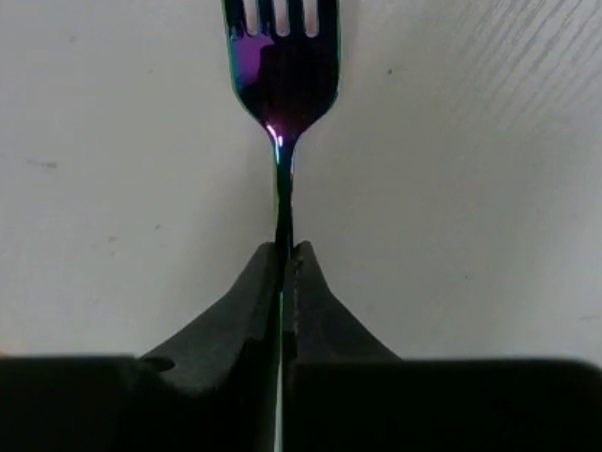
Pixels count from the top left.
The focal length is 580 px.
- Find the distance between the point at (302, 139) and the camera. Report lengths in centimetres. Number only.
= 14.1
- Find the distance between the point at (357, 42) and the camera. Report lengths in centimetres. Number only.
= 12.7
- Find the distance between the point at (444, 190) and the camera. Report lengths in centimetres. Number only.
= 14.7
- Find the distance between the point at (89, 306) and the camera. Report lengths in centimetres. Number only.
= 17.8
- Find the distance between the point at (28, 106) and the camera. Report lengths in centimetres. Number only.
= 14.1
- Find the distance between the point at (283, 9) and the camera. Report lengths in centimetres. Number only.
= 11.9
